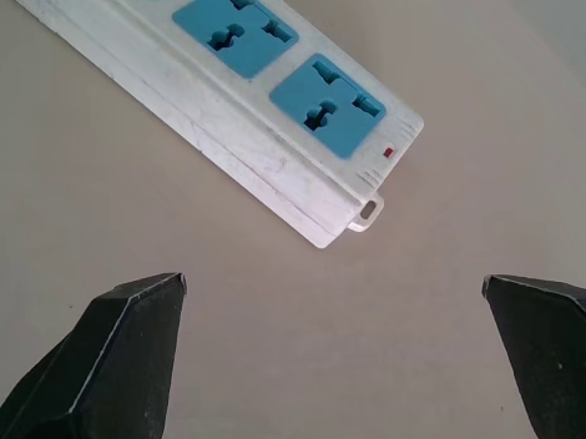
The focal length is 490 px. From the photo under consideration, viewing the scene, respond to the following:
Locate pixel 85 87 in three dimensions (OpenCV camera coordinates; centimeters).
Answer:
(-8.2, -5.2, 19.7)

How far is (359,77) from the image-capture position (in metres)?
0.204

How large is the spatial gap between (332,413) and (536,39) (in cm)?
31.3

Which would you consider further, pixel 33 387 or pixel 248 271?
pixel 248 271

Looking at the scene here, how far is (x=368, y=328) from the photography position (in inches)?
7.86

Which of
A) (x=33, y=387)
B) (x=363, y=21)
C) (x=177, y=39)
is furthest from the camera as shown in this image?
(x=363, y=21)

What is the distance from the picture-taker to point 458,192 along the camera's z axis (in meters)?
0.256

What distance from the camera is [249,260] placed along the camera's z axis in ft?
0.628

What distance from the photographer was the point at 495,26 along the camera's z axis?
0.338 meters

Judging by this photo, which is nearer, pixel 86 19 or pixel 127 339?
pixel 127 339

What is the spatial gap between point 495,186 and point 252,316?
16.6 centimetres

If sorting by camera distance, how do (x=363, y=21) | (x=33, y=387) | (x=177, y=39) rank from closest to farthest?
(x=33, y=387), (x=177, y=39), (x=363, y=21)

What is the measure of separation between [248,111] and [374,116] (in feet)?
0.174

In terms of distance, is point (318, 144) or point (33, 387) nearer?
point (33, 387)

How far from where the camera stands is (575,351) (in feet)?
0.239

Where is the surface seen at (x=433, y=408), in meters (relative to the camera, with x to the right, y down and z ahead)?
(0.057, 0.077, 0.194)

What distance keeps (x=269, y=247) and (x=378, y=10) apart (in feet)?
0.568

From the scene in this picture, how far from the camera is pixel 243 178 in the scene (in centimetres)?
19.6

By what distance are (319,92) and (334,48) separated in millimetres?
28

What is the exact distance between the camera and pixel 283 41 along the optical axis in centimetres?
19.7

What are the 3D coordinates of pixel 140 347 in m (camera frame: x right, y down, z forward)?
(-0.024, 0.020, 0.077)

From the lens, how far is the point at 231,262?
0.616 feet

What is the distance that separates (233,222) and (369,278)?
63 mm
